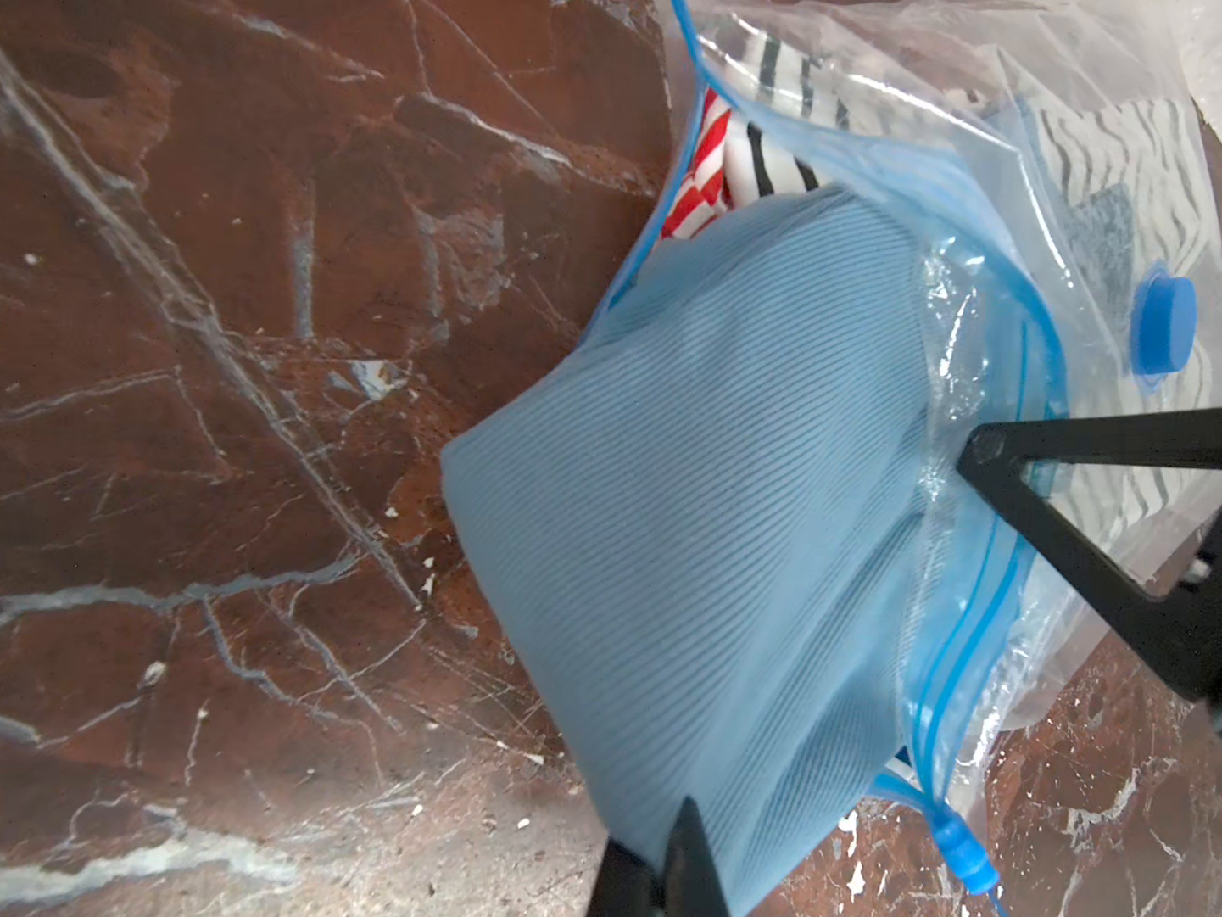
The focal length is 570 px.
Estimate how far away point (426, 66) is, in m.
0.154
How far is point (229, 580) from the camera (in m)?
0.134
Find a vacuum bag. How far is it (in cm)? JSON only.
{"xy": [1121, 177], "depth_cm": 29.1}
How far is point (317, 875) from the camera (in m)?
0.142
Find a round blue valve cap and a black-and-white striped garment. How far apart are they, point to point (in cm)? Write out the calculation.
Round blue valve cap: pixel (1163, 322), depth ≈ 24.4 cm
Black-and-white striped garment: pixel (760, 158), depth ≈ 16.6 cm
Offset in the image plane ≈ 18.9 cm
Depth offset = 24.4 − 16.6 = 7.8 cm
Distance = √(offset in the image plane² + depth offset²) = √(18.9² + 7.8²) = 20.4 cm
